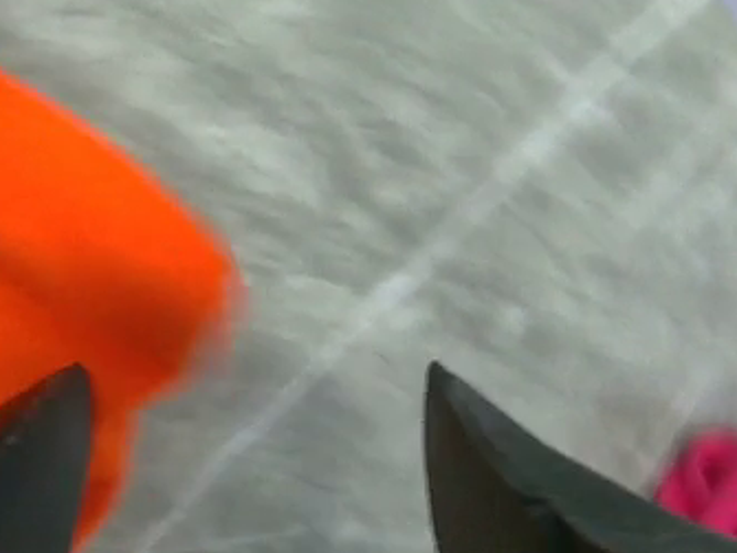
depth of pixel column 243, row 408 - 22 cm
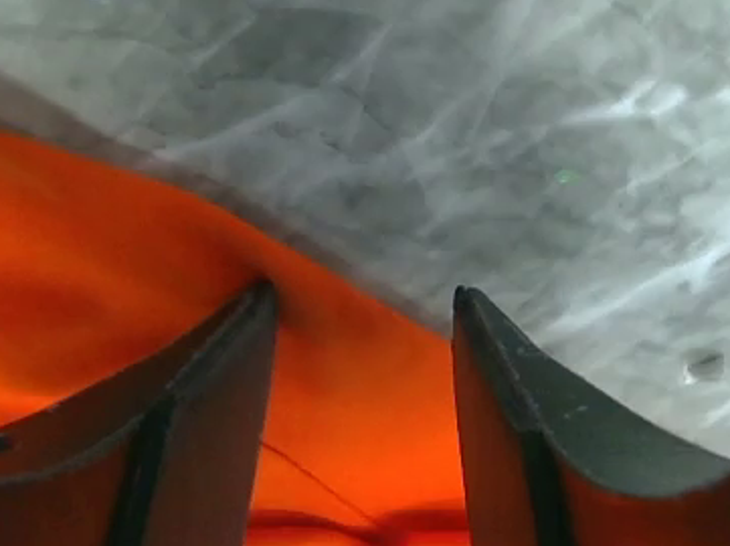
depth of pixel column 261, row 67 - 12 cm
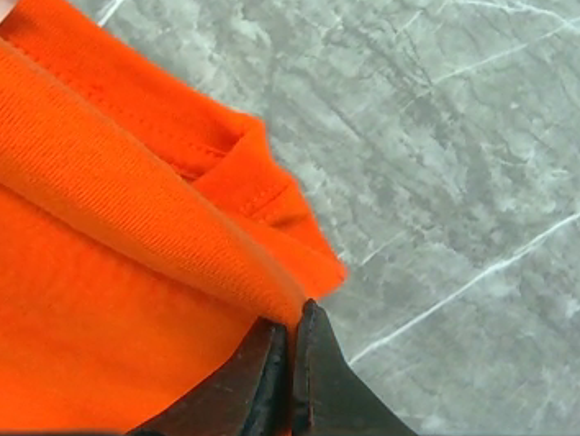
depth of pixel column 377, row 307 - 24 cm
